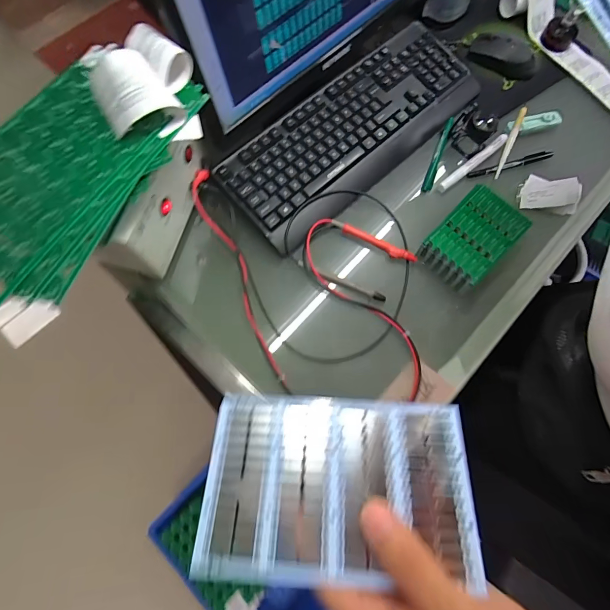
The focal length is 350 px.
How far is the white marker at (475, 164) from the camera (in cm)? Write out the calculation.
Opposite edges: (438, 190), (507, 135)
Actual size across the line of sight ≈ 13.4 cm
Apparent size = √((507 - 438)² + (190 - 135)²) = 88 px
Depth = focal length × actual size / apparent size = 350 × 13.4 / 88 = 53.3 cm
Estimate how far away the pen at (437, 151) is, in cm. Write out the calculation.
Opposite edges: (452, 117), (424, 193)
Actual size across the line of sight ≈ 12.3 cm
Apparent size = √((452 - 424)² + (193 - 117)²) = 81 px
Depth = focal length × actual size / apparent size = 350 × 12.3 / 81 = 53.1 cm
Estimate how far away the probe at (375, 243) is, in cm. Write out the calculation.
Opposite edges: (342, 228), (415, 261)
Actual size across the line of sight ≈ 11.4 cm
Apparent size = √((415 - 342)² + (261 - 228)²) = 80 px
Depth = focal length × actual size / apparent size = 350 × 11.4 / 80 = 49.9 cm
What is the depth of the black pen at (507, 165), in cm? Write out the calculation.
Opposite edges: (466, 177), (553, 152)
Actual size across the line of sight ≈ 13.7 cm
Apparent size = √((553 - 466)² + (177 - 152)²) = 91 px
Depth = focal length × actual size / apparent size = 350 × 13.7 / 91 = 52.7 cm
